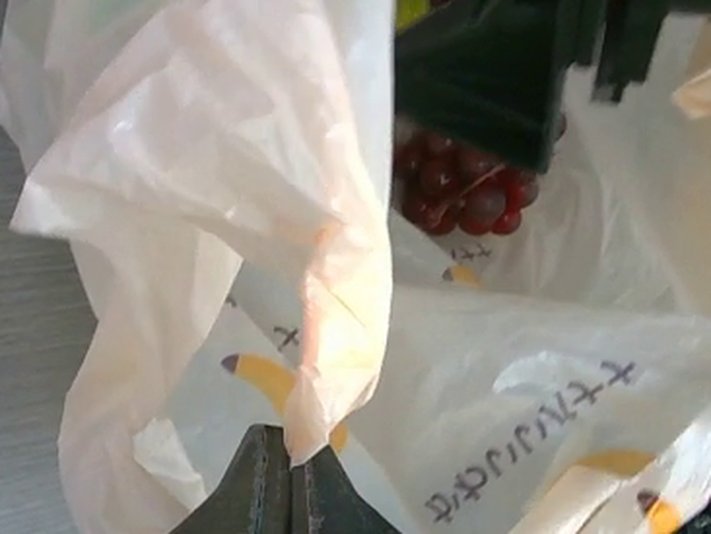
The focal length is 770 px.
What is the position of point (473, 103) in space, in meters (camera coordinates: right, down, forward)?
(0.037, -0.052, 0.254)

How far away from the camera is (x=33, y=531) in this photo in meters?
0.312

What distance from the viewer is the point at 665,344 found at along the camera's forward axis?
0.260 m

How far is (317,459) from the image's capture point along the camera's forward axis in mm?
119

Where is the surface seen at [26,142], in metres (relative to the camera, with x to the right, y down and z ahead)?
(-0.137, -0.052, 0.314)

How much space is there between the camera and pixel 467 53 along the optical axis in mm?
236

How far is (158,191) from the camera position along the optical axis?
0.511ft

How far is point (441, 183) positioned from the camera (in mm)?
406

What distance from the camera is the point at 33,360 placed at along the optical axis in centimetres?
32.1

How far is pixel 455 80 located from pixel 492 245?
0.573 feet

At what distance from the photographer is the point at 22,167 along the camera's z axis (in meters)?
0.327

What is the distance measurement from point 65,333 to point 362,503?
265mm

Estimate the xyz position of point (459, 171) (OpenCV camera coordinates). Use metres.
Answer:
(0.053, -0.048, 0.404)

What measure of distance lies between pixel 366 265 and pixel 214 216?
0.033m

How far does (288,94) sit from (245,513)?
8.6cm

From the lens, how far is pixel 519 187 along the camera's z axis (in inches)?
15.46
